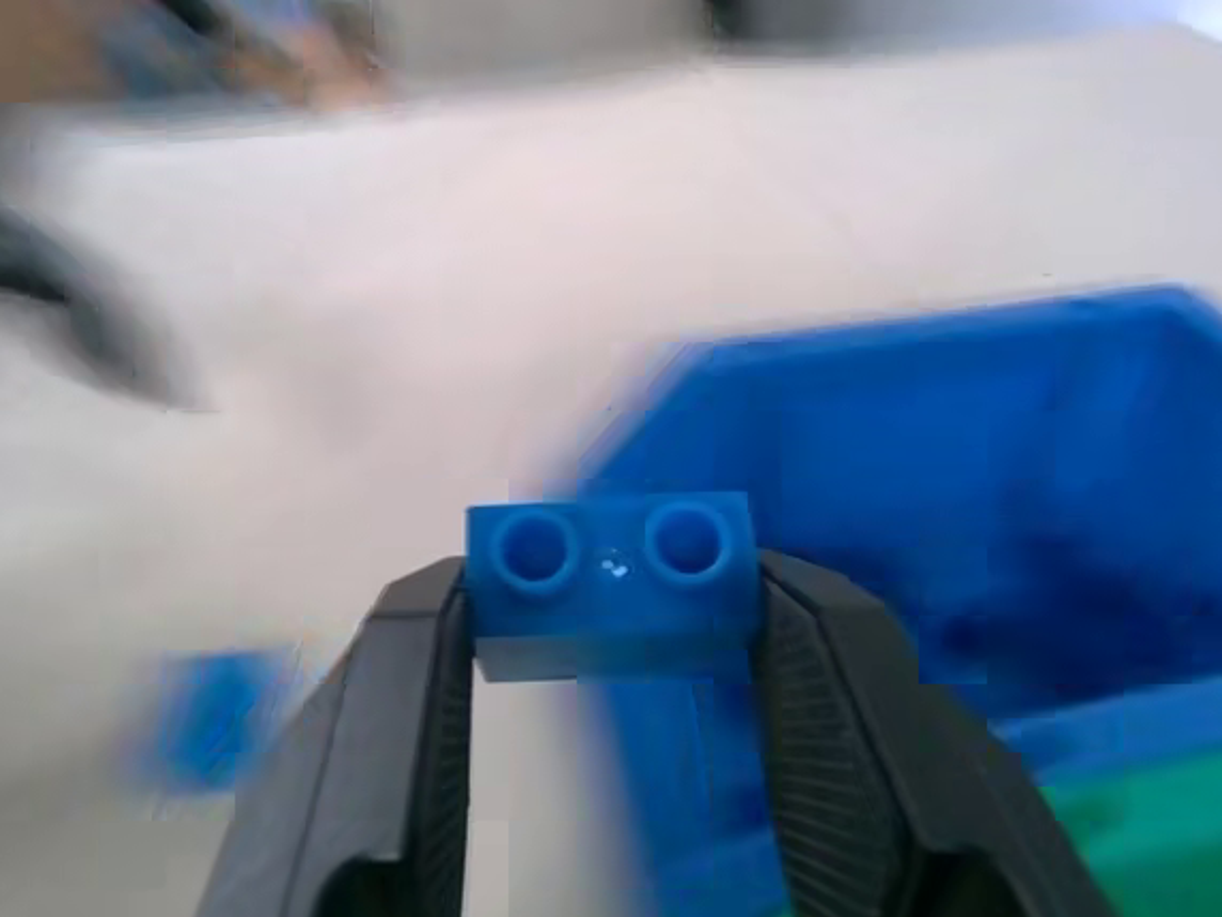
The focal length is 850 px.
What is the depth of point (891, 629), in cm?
7.5
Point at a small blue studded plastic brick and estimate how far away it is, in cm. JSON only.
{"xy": [612, 584], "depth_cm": 9.2}
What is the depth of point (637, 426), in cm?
20.0
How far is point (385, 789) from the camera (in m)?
0.061
